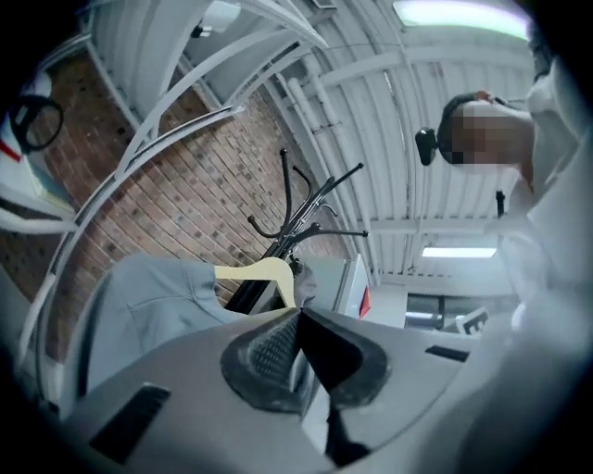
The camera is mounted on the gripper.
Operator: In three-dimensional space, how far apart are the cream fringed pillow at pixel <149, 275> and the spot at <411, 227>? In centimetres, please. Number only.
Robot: Can't see any cream fringed pillow.
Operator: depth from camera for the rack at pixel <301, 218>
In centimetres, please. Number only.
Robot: 45.3
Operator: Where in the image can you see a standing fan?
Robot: Standing fan not found.
